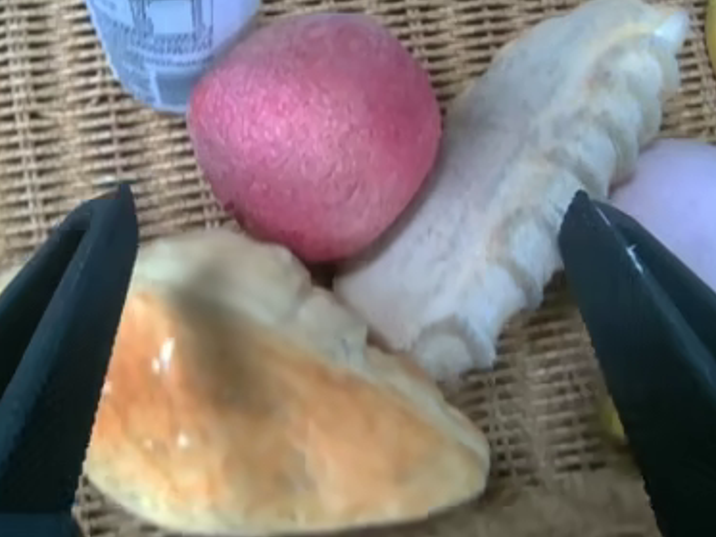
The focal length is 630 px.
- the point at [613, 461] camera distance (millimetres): 233
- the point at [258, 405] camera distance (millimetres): 153
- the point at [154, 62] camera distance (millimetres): 175
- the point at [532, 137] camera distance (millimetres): 179
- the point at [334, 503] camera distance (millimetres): 154
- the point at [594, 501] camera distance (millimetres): 201
